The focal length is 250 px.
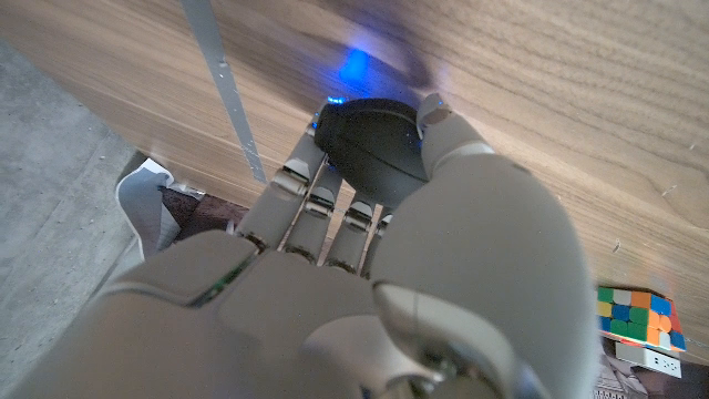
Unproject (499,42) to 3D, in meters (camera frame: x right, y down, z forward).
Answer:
(0.060, -0.066, 0.107)

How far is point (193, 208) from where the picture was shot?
0.566 meters

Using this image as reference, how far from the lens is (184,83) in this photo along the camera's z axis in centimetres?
20.2

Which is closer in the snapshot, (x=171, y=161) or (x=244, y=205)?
(x=171, y=161)

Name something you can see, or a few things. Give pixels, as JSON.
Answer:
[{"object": "black blower", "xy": [371, 150]}]

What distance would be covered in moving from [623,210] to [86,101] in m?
0.546

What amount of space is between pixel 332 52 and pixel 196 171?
39.7 centimetres

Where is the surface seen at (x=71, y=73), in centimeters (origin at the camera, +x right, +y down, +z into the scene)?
(-28.5, -12.3, 24.6)

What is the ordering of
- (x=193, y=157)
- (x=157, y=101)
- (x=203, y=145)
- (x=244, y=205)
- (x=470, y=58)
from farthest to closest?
1. (x=244, y=205)
2. (x=193, y=157)
3. (x=203, y=145)
4. (x=157, y=101)
5. (x=470, y=58)

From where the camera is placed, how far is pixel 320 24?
0.405ft

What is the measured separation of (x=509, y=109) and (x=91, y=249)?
2.023ft

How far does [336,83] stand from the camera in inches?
6.07

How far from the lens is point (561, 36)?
0.098m

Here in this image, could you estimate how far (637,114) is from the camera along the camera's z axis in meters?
0.117

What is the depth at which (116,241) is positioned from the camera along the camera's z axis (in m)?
0.471

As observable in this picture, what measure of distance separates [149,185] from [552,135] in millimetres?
640

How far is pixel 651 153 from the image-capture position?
0.438 feet

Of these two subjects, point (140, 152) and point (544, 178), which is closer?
point (544, 178)
